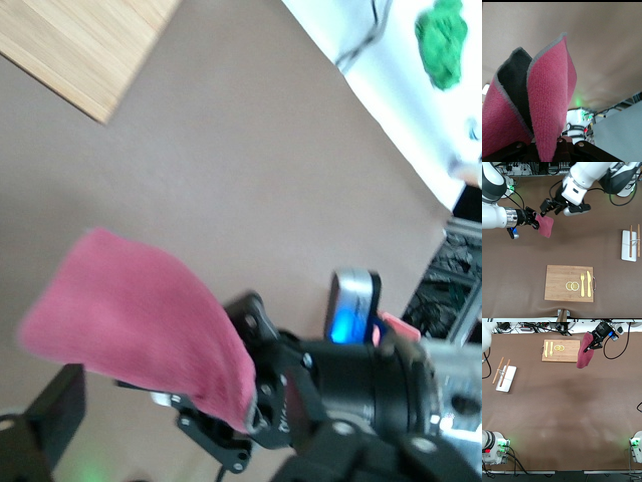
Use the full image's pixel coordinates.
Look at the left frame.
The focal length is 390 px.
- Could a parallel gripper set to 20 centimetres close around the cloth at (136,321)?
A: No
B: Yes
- B
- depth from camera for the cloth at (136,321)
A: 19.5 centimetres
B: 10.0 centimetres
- A
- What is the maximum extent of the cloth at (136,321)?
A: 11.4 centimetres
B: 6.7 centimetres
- A
